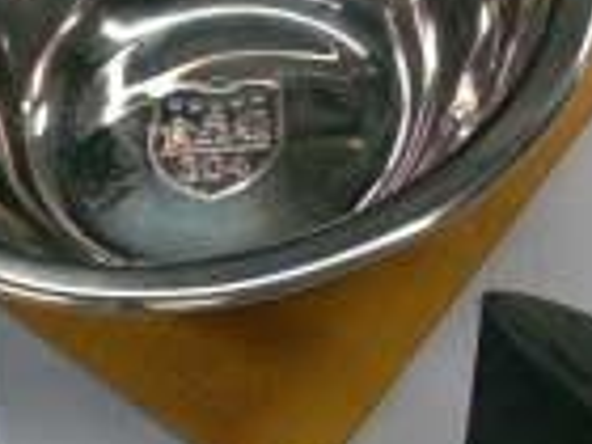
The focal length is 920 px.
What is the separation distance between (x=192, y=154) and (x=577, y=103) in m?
0.08

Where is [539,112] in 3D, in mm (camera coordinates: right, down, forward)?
(33, -15, 138)

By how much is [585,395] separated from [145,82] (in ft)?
0.47

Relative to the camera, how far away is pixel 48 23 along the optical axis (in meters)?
0.20

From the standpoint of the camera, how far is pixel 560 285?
18.0 cm

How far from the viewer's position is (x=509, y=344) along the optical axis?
0.09 m

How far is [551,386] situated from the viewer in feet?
0.29

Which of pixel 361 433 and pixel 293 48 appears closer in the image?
pixel 361 433

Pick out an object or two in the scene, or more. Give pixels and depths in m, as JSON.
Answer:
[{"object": "bowl", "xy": [217, 31], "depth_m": 0.211}]

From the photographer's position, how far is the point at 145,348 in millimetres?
174

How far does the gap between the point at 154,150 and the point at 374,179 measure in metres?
0.05

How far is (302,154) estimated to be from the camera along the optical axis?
196 millimetres

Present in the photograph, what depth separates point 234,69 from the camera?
208 mm

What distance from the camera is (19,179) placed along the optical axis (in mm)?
185

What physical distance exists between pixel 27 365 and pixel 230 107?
71 mm

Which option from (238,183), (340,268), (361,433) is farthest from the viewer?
(238,183)

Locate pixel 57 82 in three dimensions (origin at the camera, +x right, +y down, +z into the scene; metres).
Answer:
(-0.053, -0.031, 0.201)

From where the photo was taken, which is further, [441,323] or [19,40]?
[19,40]
